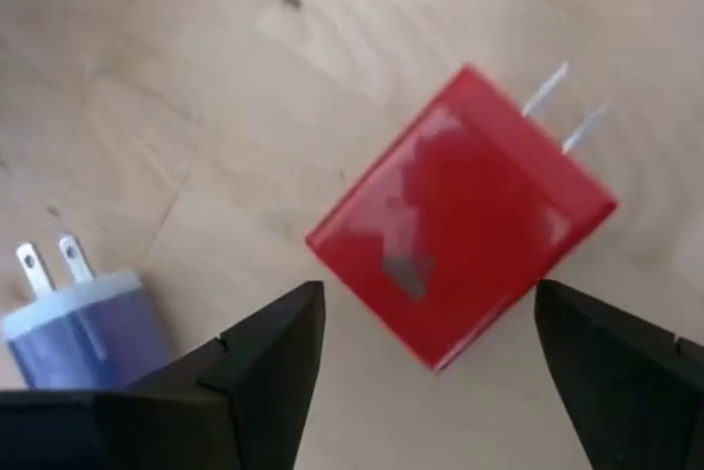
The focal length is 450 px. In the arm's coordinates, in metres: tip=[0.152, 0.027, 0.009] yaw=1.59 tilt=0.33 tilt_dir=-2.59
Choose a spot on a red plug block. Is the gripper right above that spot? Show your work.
Red plug block: pixel (471, 205)
Where the gripper would land: (428, 298)
Error right in the picture: about 0.010 m
Error up in the picture: about 0.023 m
Picture right, in the arm's axes = (cos(yaw), sin(yaw)) = (cos(1.59), sin(1.59)) = (-0.019, 1.000)
Picture up, in the arm's axes = (-sin(yaw), cos(yaw)) = (-1.000, -0.019)
Move = error right * picture right + error up * picture up = 0.010 * (-0.019, 1.000) + 0.023 * (-1.000, -0.019) = (-0.023, 0.010) m
Goal = tip + move = (0.152, 0.027) + (-0.023, 0.010) = (0.129, 0.037) m
Length of the move = sqrt((-0.023)^2 + 0.010^2) = 0.025 m
Lined up (within 0.02 m)? 0.025 >= 0.02, so no
